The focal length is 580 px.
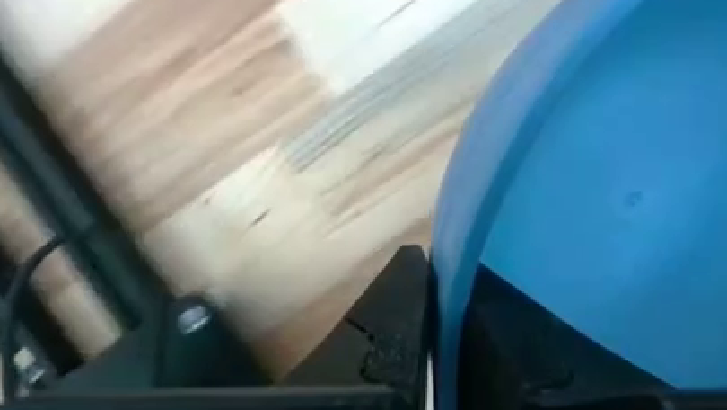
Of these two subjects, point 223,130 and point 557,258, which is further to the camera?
point 223,130

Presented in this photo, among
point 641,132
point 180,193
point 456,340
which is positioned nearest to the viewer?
point 456,340

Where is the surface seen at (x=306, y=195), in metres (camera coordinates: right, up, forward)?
(-0.023, 0.004, 0.239)

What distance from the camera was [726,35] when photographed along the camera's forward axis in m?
0.12

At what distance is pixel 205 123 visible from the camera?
9.38 inches

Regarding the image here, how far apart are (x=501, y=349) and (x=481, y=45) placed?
0.17 meters

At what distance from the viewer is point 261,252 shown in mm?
247

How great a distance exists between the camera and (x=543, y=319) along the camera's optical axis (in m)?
0.07

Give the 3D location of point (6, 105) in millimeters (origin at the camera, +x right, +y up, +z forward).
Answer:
(-142, 40, 231)

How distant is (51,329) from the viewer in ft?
0.84

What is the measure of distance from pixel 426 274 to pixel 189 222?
0.18 m

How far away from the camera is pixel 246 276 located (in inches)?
9.82

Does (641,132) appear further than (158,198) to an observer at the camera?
No

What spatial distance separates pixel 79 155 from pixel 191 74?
0.06 m

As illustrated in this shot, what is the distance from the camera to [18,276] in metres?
0.24

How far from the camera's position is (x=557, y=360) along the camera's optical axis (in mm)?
64

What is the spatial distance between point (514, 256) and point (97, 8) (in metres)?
0.20

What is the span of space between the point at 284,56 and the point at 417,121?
0.06 metres

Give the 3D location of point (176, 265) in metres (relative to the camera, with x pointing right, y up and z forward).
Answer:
(-0.080, -0.025, 0.252)

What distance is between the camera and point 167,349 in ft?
0.74

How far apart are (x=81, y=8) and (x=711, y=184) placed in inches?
9.23

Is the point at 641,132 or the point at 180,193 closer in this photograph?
the point at 641,132

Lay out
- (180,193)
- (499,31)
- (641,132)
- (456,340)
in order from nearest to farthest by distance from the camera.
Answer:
(456,340)
(641,132)
(499,31)
(180,193)
